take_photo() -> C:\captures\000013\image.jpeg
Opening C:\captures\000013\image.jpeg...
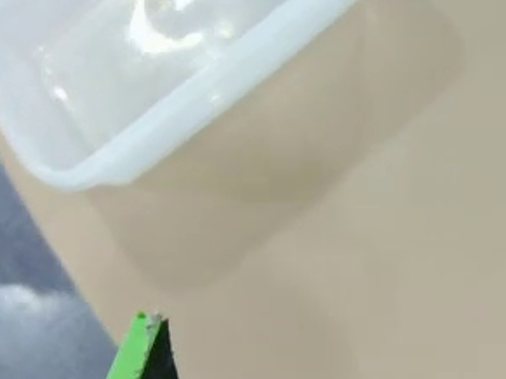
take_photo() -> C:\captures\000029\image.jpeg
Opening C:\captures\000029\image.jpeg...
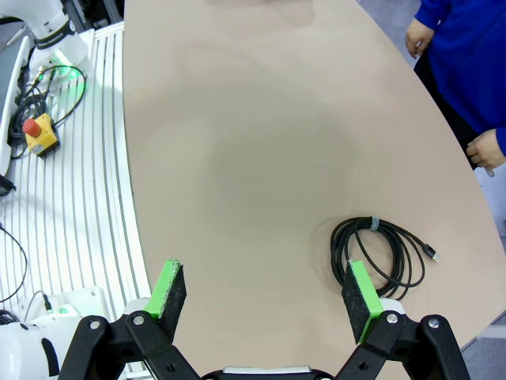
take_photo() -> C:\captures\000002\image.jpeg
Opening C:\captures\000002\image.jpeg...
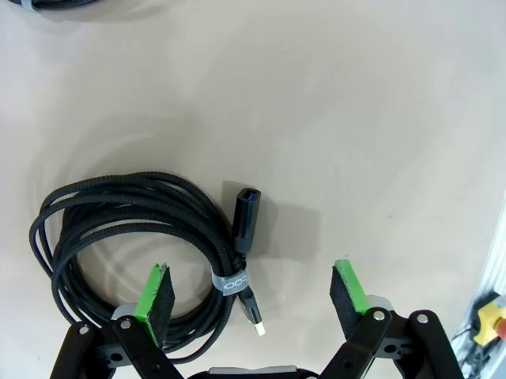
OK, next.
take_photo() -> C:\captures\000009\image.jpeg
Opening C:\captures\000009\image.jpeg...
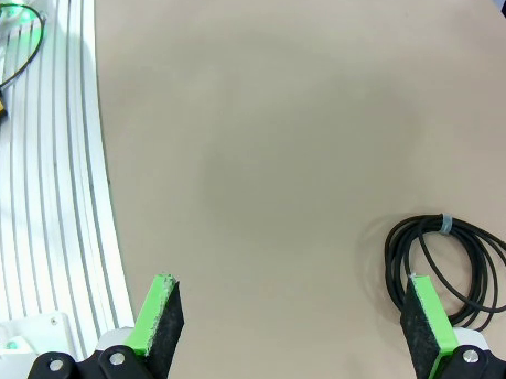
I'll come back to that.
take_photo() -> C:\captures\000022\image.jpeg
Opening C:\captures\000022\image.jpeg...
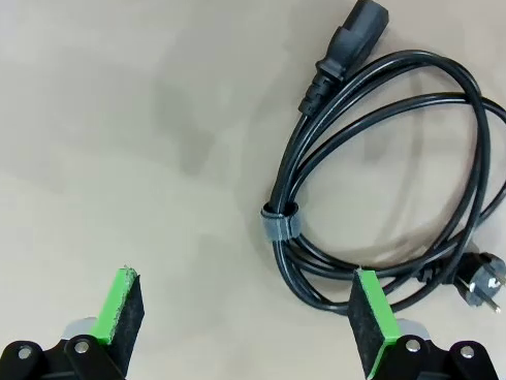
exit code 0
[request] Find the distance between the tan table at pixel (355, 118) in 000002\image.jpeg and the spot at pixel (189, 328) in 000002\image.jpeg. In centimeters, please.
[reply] Roughly 16.0 cm in a straight line.
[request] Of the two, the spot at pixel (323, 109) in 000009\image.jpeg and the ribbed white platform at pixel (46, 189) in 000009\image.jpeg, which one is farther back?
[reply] My answer is the ribbed white platform at pixel (46, 189) in 000009\image.jpeg.
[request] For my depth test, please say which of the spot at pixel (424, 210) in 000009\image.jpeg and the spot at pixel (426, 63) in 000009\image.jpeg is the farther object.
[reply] That's the spot at pixel (426, 63) in 000009\image.jpeg.
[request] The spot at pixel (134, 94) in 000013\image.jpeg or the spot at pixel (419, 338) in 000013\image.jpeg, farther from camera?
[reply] That's the spot at pixel (134, 94) in 000013\image.jpeg.
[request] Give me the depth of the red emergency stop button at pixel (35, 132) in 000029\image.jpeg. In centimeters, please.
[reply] 53.6 cm from the camera.
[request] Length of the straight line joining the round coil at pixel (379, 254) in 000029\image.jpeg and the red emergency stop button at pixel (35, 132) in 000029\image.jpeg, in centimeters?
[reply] About 76.0 cm.
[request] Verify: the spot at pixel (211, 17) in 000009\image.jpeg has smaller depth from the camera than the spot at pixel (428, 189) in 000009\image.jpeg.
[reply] no
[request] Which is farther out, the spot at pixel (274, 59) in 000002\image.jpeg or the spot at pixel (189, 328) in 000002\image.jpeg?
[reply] The spot at pixel (189, 328) in 000002\image.jpeg, it's more distant.
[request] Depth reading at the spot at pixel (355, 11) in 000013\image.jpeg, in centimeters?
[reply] Roughly 53.5 cm from the viewpoint.
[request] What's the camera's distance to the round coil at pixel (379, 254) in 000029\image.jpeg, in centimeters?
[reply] It's roughly 38.6 cm from the lens.
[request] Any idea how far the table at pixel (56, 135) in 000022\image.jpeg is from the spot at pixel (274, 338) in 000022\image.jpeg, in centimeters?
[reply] approx 17.9 cm
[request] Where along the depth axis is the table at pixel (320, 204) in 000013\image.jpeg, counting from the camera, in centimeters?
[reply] Close to 51.3 cm.
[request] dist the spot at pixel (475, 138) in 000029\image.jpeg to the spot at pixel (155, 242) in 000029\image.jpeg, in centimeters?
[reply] Looks like 75.3 cm.
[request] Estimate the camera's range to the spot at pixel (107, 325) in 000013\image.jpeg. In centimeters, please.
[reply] I'd say 53.5 cm.
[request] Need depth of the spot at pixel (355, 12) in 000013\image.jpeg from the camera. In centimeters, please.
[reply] I'd estimate 53.4 cm.
